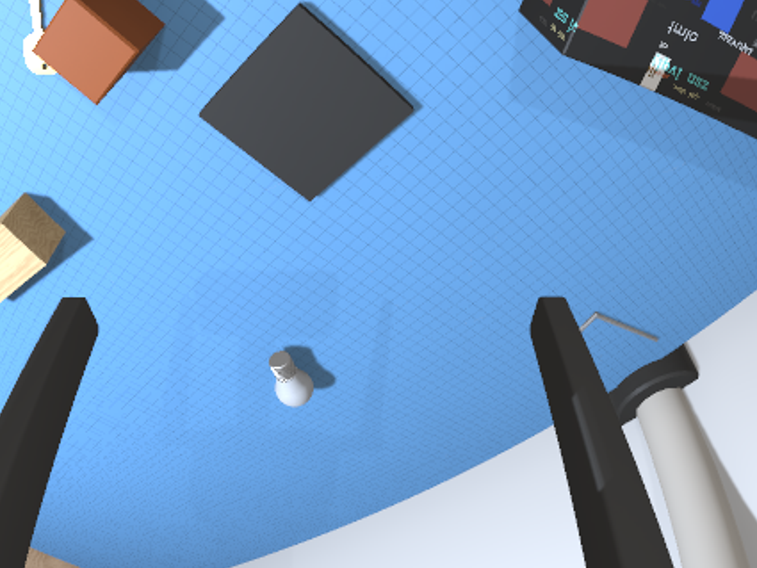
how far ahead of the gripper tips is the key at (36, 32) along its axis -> 18.6cm
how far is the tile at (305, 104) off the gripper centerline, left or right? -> Left 1.5cm
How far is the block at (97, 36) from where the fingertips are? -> 18.1cm
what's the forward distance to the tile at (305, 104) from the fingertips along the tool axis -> 18.3cm
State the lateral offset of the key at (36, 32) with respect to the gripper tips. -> Left 15.9cm
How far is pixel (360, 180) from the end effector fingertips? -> 21.1cm
